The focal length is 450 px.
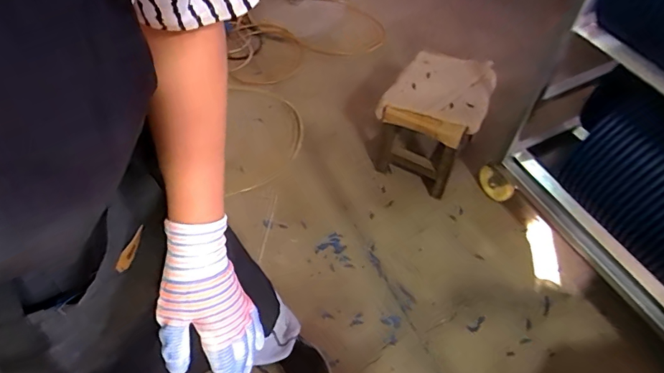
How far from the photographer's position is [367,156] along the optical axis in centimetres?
152.4

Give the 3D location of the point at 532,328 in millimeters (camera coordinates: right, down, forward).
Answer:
(510, 361, 1158)

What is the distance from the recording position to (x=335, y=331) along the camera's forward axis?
1.157 m

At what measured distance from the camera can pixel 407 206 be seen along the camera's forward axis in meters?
1.381

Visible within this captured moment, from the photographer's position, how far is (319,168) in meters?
1.478

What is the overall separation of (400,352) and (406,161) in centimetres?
58.4

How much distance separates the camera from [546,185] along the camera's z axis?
1.216 metres

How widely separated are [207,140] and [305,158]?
112.2 cm

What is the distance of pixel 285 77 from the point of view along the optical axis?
70.77 inches

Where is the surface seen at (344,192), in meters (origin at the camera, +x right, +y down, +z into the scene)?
(0.038, 0.019, 1.414)

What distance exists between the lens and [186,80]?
372 mm

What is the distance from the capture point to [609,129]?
1.041m

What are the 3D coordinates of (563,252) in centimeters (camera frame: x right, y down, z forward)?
(62.3, 17.6, 122.1)

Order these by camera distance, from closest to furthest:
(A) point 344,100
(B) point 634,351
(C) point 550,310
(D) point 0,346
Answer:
(D) point 0,346 < (B) point 634,351 < (C) point 550,310 < (A) point 344,100

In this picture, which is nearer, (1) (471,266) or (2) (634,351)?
(2) (634,351)

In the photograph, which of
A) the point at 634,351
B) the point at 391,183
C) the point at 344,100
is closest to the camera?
the point at 634,351

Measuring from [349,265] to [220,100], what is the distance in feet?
3.125

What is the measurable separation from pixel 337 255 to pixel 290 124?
556 mm

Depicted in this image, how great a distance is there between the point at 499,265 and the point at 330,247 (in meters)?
0.539

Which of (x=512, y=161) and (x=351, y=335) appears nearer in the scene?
(x=351, y=335)

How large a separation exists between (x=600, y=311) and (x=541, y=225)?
267 mm

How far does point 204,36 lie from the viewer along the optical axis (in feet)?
1.176

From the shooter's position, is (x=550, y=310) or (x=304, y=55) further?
(x=304, y=55)
